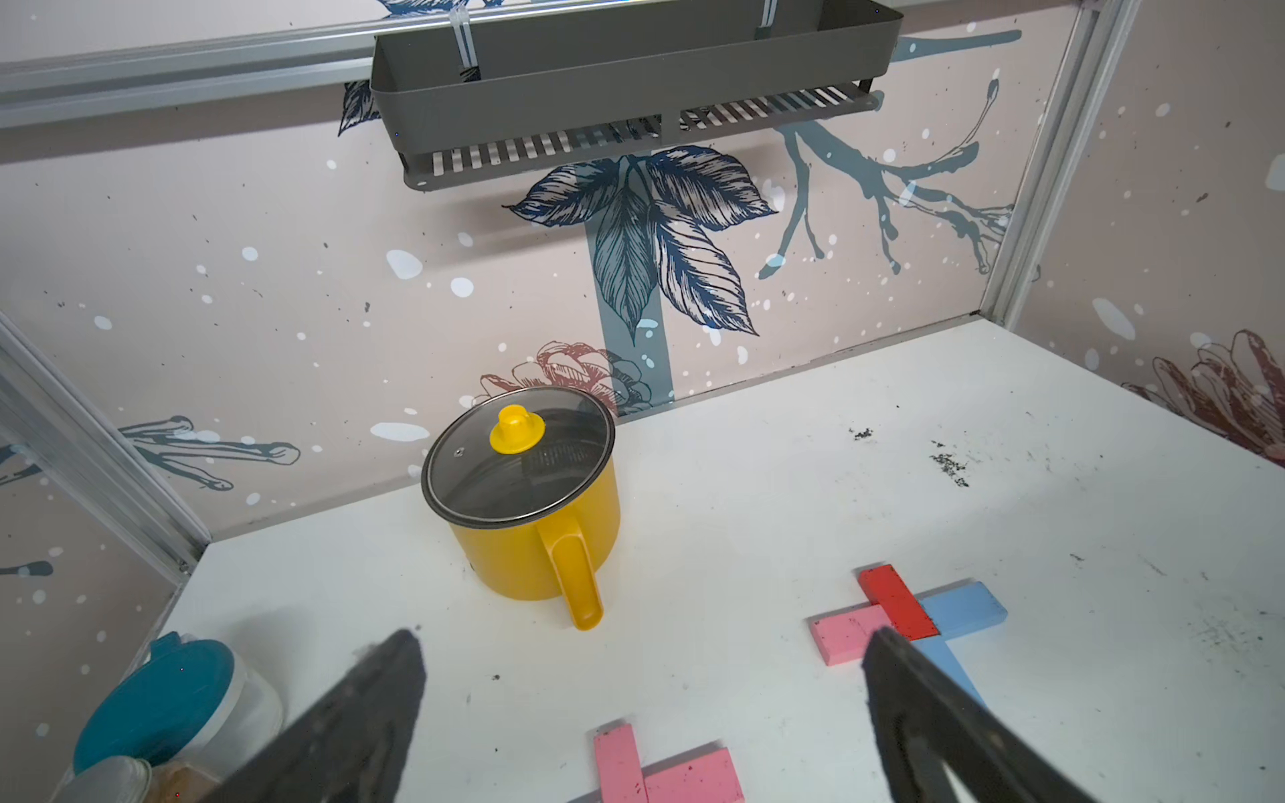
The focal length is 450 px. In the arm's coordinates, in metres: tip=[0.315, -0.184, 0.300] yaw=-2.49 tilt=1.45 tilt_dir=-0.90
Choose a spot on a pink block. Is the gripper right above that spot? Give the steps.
Pink block: pixel (684, 776)
Spot straight below the gripper: below the picture
Gap right in the picture ≈ 0.003 m
Gap up in the picture ≈ 0.067 m
Picture right, in the arm's axes = (cos(yaw), sin(yaw)) = (cos(-2.49), sin(-2.49)) = (-0.795, -0.606)
Picture up, in the arm's axes = (-sin(yaw), cos(yaw)) = (0.606, -0.795)
Move = gap right × picture right + gap up × picture up = 0.003 × (-0.795, -0.606) + 0.067 × (0.606, -0.795) = (0.038, -0.055) m
Goal = tip + move = (0.315, -0.184) + (0.038, -0.055) = (0.353, -0.239) m
Distance to move = √(0.038² + (-0.055)²) = 0.067 m
Lined up (within 0.02 m)? 0.067 ≥ 0.02, so no
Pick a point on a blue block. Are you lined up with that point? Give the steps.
Blue block: pixel (966, 609)
Spot straight below the gripper: below the picture
Gap right in the picture ≈ 0.239 m
Gap up in the picture ≈ 0.163 m
Picture right, in the arm's axes = (cos(yaw), sin(yaw)) = (cos(-2.49), sin(-2.49)) = (-0.795, -0.606)
Picture up, in the arm's axes = (-sin(yaw), cos(yaw)) = (0.606, -0.795)
Move = gap right × picture right + gap up × picture up = 0.239 × (-0.795, -0.606) + 0.163 × (0.606, -0.795) = (-0.091, -0.274) m
Goal = tip + move = (0.315, -0.184) + (-0.091, -0.274) = (0.224, -0.458) m
Distance to move = √((-0.091)² + (-0.274)²) = 0.289 m
Lined up (within 0.02 m)? 0.289 ≥ 0.02, so no
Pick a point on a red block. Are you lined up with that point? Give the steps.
Red block: pixel (885, 589)
Spot straight below the gripper: below the picture
Gap right in the picture ≈ 0.184 m
Gap up in the picture ≈ 0.182 m
Picture right, in the arm's axes = (cos(yaw), sin(yaw)) = (cos(-2.49), sin(-2.49)) = (-0.795, -0.606)
Picture up, in the arm's axes = (-sin(yaw), cos(yaw)) = (0.606, -0.795)
Move = gap right × picture right + gap up × picture up = 0.184 × (-0.795, -0.606) + 0.182 × (0.606, -0.795) = (-0.036, -0.256) m
Goal = tip + move = (0.315, -0.184) + (-0.036, -0.256) = (0.279, -0.440) m
Distance to move = √((-0.036)² + (-0.256)²) = 0.259 m
Lined up (within 0.02 m)? 0.259 ≥ 0.02, so no
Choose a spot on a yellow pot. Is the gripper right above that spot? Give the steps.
Yellow pot: pixel (519, 472)
Spot straight below the gripper: below the picture
Gap right in the picture ≈ -0.116 m
Gap up in the picture ≈ 0.227 m
Picture right, in the arm's axes = (cos(yaw), sin(yaw)) = (cos(-2.49), sin(-2.49)) = (-0.795, -0.606)
Picture up, in the arm's axes = (-sin(yaw), cos(yaw)) = (0.606, -0.795)
Move = gap right × picture right + gap up × picture up = -0.116 × (-0.795, -0.606) + 0.227 × (0.606, -0.795) = (0.230, -0.110) m
Goal = tip + move = (0.315, -0.184) + (0.230, -0.110) = (0.545, -0.294) m
Distance to move = √(0.230² + (-0.110)²) = 0.255 m
Lined up (within 0.02 m)? 0.255 ≥ 0.02, so no
